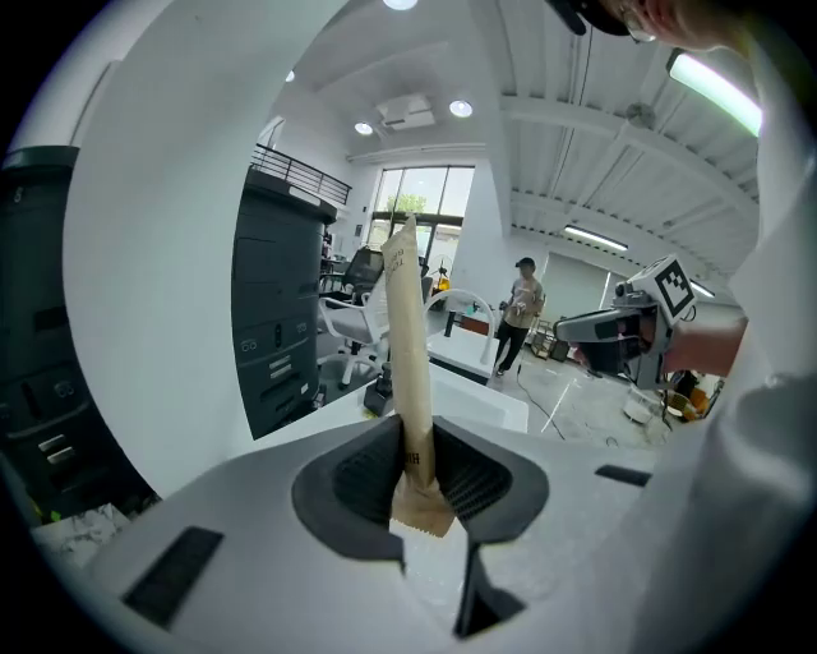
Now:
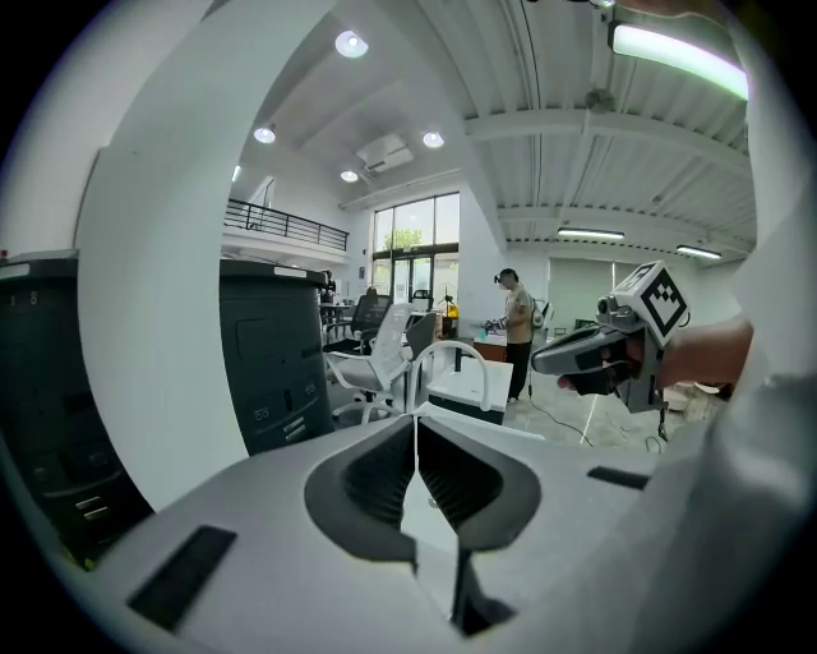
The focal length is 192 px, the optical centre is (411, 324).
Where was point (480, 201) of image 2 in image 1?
[496, 179]
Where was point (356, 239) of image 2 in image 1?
[358, 195]
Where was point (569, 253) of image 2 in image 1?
[570, 252]
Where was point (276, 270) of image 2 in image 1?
[291, 190]
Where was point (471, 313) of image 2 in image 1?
[462, 290]
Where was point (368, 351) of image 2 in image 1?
[360, 304]
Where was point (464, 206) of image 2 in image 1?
[476, 182]
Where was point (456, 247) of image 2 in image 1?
[460, 221]
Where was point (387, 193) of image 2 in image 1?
[399, 153]
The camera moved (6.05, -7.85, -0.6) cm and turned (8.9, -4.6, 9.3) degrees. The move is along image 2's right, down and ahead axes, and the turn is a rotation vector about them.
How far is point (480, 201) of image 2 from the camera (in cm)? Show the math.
Match in image 1: (496, 179)
Lens distortion: too large to triangulate
Estimated depth ~ 233.3 cm
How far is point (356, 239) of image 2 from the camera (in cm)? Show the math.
Match in image 1: (358, 195)
Lens distortion: too large to triangulate
Estimated depth ~ 636.4 cm
